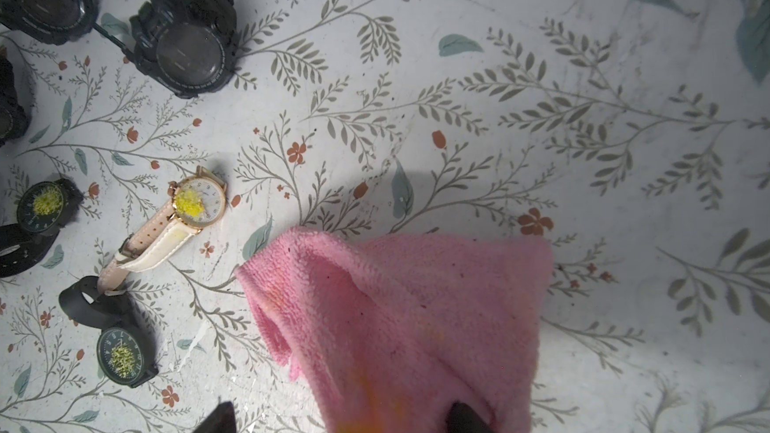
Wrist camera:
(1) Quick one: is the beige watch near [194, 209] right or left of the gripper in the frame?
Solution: Left
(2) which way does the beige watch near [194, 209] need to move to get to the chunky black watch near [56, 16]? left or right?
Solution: Left
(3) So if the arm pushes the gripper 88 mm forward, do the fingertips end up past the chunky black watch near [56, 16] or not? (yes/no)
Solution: No
